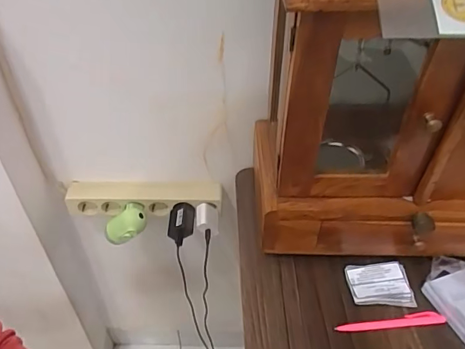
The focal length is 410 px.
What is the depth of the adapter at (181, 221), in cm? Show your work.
Opposite edges: (184, 202), (178, 246)
Real size ≈ 7.9 cm
Apparent size = √((184 − 178)² + (246 − 202)²) = 44 px
Distance from the camera = focal length × real size ÷ apparent size = 410 × 7.9 ÷ 44 = 73.6 cm
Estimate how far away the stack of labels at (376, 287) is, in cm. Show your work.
Opposite edges: (347, 284), (409, 284)
Real size ≈ 8.3 cm
Apparent size = 409 − 347 = 62 px
Distance from the camera = focal length × real size ÷ apparent size = 410 × 8.3 ÷ 62 = 54.9 cm
